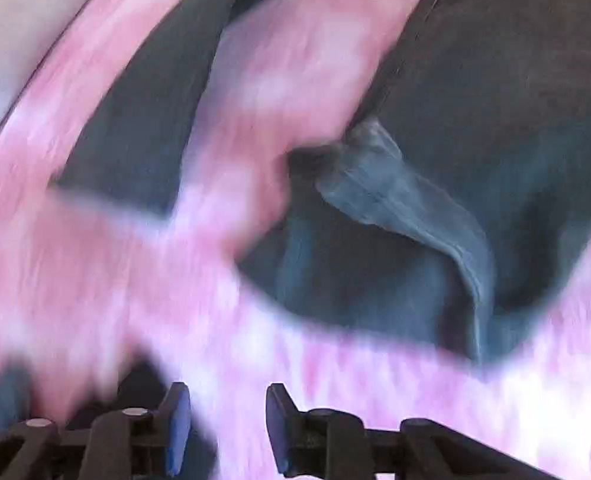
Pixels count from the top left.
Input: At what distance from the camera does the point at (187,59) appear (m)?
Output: Approximately 0.337 m.
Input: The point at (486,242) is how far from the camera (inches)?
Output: Approximately 8.8 in.
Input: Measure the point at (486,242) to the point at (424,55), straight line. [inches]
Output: Approximately 5.3 in.
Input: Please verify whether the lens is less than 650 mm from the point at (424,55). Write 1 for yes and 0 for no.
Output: 1
